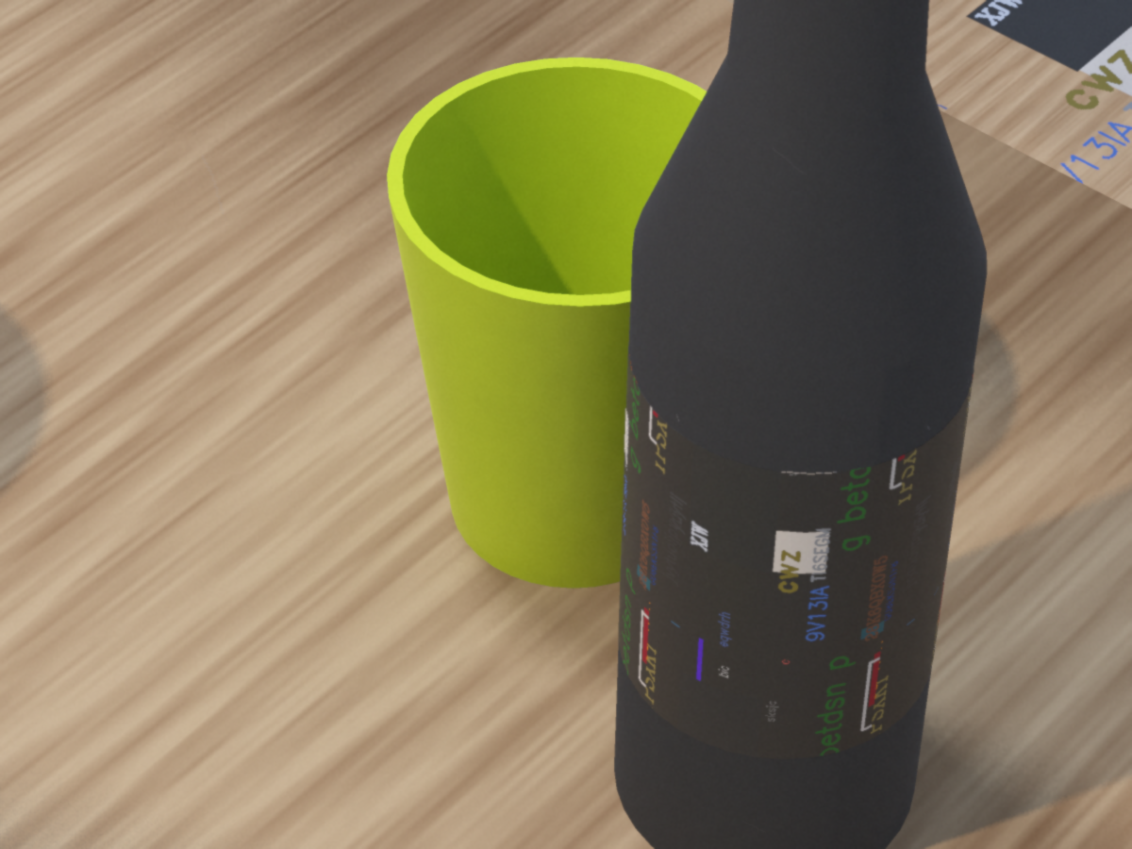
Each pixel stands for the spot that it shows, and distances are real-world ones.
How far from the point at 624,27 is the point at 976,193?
0.105 meters

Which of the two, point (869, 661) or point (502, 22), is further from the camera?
point (502, 22)

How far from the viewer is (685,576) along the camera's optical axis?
566 mm

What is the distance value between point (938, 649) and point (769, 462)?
13.9cm

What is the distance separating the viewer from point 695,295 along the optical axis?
0.524 metres

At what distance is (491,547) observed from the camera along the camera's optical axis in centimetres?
67.2

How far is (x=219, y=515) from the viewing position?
2.255ft

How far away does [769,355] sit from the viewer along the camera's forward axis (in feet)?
1.709

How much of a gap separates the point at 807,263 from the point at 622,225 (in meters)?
0.164

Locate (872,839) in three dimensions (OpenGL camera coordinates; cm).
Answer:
(5.9, -8.0, -61.8)

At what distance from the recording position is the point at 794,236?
511 mm

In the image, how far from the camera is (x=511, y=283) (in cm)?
68.1

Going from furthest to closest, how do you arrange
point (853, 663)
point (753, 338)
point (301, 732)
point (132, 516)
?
point (132, 516) → point (301, 732) → point (853, 663) → point (753, 338)

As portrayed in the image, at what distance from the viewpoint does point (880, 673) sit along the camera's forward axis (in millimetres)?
581

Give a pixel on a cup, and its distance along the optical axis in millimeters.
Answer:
(524, 358), 616 millimeters

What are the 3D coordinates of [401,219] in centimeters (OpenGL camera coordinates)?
(-3.2, 4.0, -61.9)

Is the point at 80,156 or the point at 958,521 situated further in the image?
the point at 80,156

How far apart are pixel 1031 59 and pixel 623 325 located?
1367 mm
